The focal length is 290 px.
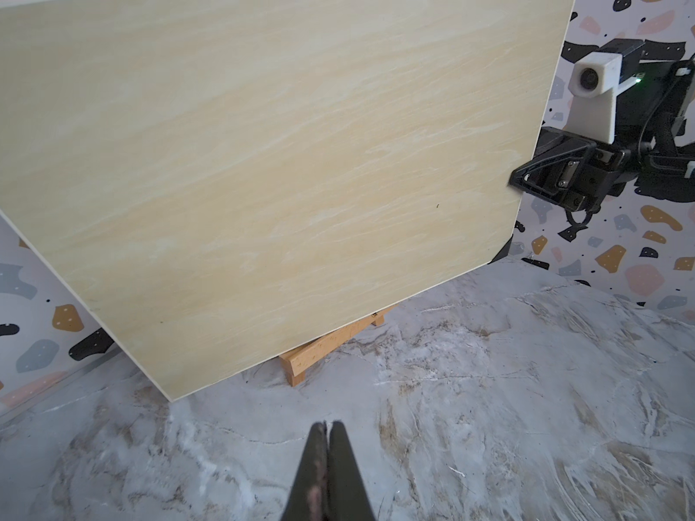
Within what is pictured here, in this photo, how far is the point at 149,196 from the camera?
18.4cm

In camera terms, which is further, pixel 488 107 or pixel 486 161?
pixel 486 161

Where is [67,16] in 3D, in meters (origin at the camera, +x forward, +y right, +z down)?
(0.132, -0.130, -0.106)

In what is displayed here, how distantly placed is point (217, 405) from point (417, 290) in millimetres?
264

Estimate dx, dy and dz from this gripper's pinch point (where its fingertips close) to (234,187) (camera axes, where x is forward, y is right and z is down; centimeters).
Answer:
(11.1, -7.6, -10.2)

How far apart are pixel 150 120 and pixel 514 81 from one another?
26.6 centimetres

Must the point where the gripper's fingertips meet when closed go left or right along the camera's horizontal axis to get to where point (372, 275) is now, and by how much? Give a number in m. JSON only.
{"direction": "right", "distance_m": 0.031}

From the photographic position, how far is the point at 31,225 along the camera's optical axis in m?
0.16

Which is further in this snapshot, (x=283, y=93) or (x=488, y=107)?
(x=488, y=107)

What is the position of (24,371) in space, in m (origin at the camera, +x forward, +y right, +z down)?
(0.292, -0.351, 0.113)

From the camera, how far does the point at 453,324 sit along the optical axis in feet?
1.53

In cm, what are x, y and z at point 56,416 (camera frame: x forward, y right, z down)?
(27.9, -30.2, 15.1)

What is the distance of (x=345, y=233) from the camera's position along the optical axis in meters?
0.26

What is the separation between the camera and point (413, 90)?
0.23m

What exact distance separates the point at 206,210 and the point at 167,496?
0.790ft

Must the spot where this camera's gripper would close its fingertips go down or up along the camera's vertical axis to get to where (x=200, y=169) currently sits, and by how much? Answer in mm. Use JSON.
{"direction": "up", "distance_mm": 110}

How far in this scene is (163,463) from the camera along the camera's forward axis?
26.4 cm

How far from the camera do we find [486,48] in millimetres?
230

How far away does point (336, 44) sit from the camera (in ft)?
0.61

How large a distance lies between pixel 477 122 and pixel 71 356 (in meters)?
0.50

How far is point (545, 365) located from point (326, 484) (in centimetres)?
46.8

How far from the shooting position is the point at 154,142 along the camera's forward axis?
0.560 feet

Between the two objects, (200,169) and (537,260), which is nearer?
(200,169)

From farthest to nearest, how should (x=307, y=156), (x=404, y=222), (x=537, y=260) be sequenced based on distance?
1. (x=537, y=260)
2. (x=404, y=222)
3. (x=307, y=156)

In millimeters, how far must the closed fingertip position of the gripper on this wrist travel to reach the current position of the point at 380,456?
250

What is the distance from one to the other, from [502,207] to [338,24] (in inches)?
9.94

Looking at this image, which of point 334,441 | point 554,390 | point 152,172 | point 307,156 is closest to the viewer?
point 334,441
